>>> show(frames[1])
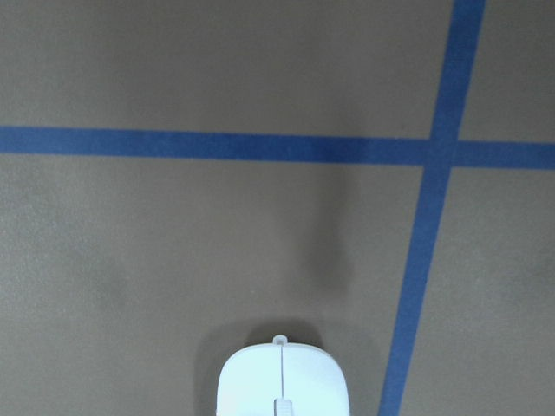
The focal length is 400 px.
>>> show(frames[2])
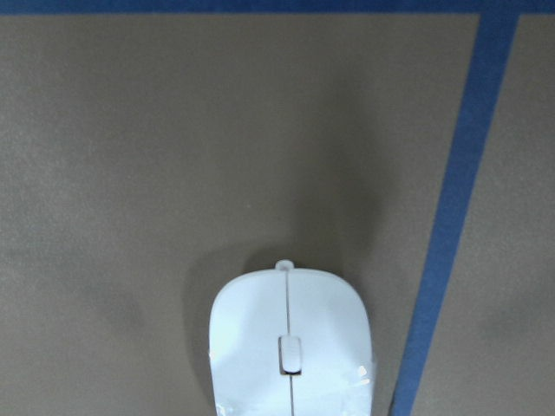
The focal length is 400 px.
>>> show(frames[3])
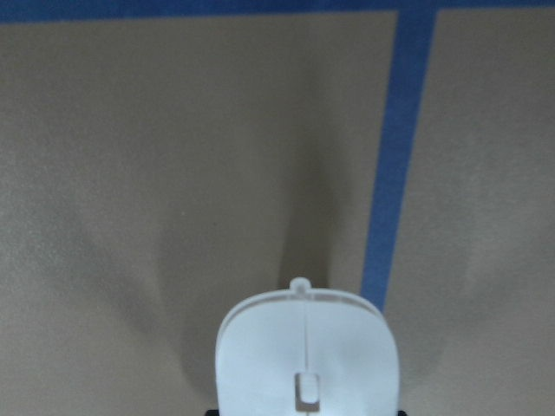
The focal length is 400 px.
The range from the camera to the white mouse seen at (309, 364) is 12.5 cm.
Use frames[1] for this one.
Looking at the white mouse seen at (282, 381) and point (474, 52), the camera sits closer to point (474, 52).
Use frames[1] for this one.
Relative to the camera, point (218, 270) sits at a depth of 16.6 cm.
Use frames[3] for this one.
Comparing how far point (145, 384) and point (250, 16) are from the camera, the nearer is point (250, 16).
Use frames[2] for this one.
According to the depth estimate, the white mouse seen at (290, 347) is 13.5 cm from the camera.
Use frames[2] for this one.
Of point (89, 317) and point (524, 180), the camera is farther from point (89, 317).
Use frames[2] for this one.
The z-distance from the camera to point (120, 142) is 12.3 cm.
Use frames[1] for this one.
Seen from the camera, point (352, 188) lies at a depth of 15.0 cm.
